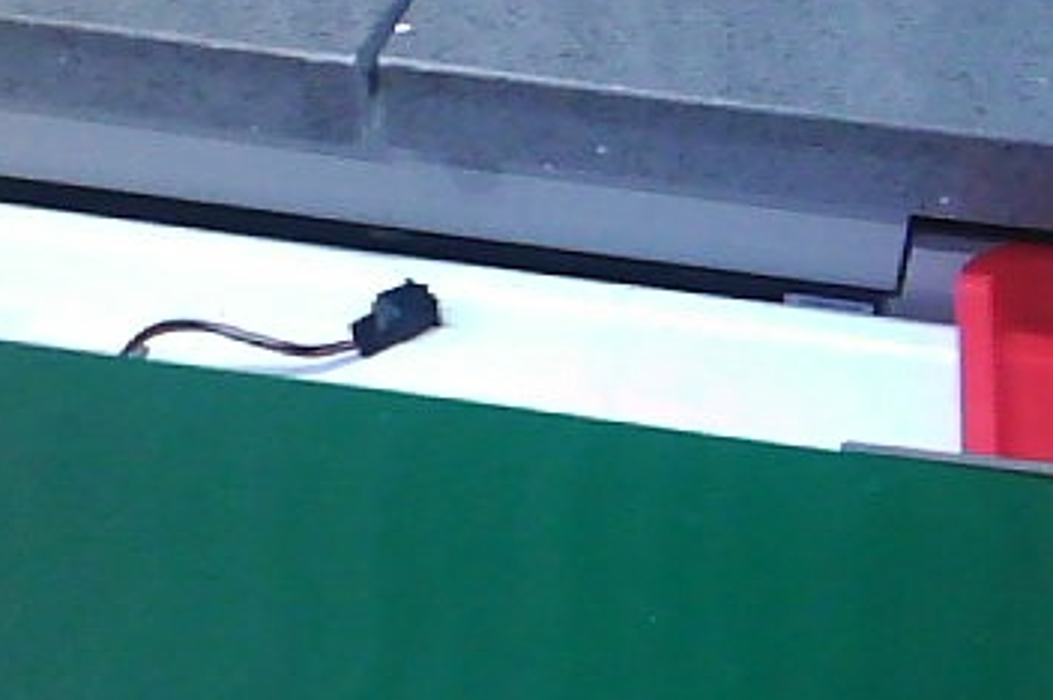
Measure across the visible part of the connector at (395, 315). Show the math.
Real span ≈ 3.7 cm
Edges: (353, 334), (435, 299)
Span in pixels = sqrt((435 - 353)^2 + (334 - 299)^2) = 89 px
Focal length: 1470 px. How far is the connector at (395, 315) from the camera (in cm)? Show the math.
Depth = focal length * real span / span in pixels = 1470 * 3.7 / 89 = 61.1 cm
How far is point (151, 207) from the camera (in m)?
0.670
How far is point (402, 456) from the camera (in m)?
0.457
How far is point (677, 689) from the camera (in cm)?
39.7
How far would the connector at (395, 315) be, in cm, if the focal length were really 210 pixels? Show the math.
Depth = focal length * real span / span in pixels = 210 * 3.7 / 89 = 8.7 cm
